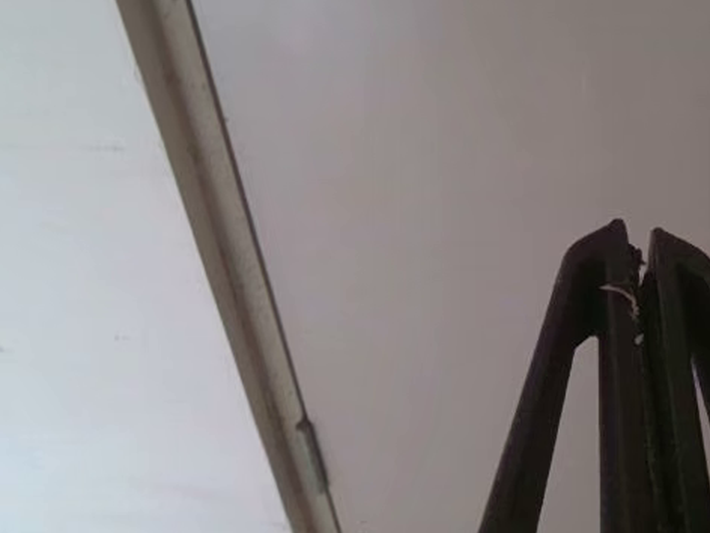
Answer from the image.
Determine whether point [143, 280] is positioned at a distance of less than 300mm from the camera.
No
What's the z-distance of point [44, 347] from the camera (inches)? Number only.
34.1
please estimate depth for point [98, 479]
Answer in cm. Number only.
98.3
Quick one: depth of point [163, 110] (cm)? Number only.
68.6
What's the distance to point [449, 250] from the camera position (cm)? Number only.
73.7
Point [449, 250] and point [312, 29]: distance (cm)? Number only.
19.4
